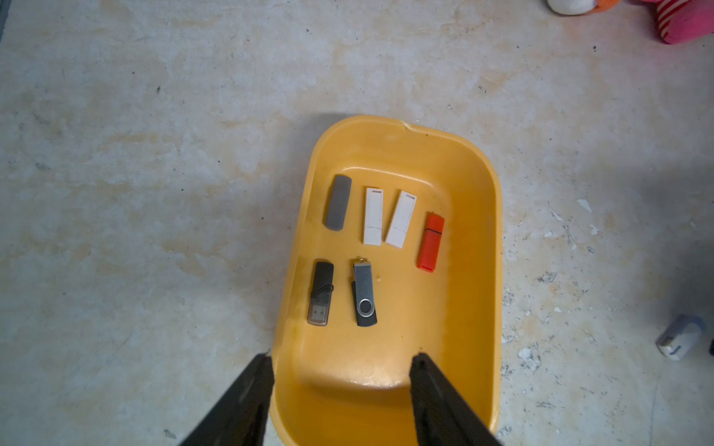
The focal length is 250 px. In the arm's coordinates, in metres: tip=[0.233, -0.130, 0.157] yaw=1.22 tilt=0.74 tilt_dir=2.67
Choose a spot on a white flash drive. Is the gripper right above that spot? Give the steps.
White flash drive: at (407, 200)
Spot straight below the gripper: (330, 325)
Error right in the picture ≈ 0.080 m
Error up in the picture ≈ 0.117 m
Picture right, in the arm's axes = (cos(yaw), sin(yaw)) = (cos(1.22), sin(1.22)) = (0.344, 0.939)
Picture up, in the arm's axes = (-sin(yaw), cos(yaw)) = (-0.939, 0.344)
Move = error right · picture right + error up · picture up = 0.080 · (0.344, 0.939) + 0.117 · (-0.939, 0.344) = (-0.082, 0.115) m
New position = tip + move = (0.233, -0.130) + (-0.082, 0.115) = (0.151, -0.015) m
Length of the move = √((-0.082)² + 0.115²) = 0.141 m
Lined up (within 0.02 m)? 0.141 ≥ 0.02, so no
